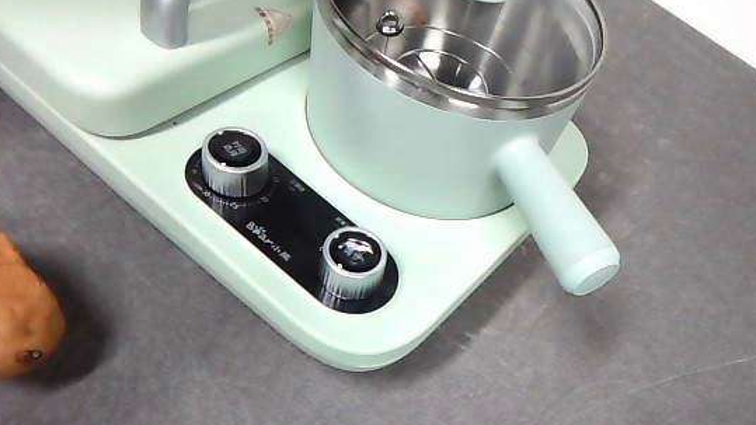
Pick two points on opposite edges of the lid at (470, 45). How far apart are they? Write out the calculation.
Real size ≈ 14.0 cm
Edge pixels: (342, 45), (602, 45)
Size in pixels = 602 − 342 = 260 px
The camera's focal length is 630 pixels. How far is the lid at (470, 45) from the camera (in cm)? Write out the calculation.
Depth = focal length × real size / size in pixels = 630 × 14.0 / 260 = 33.9 cm
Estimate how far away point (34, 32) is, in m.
0.321
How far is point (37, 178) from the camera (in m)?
0.377
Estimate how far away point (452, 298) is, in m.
0.343
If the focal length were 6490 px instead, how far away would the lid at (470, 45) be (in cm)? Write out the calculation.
Depth = focal length × real size / size in pixels = 6490 × 14.0 / 260 = 349.5 cm
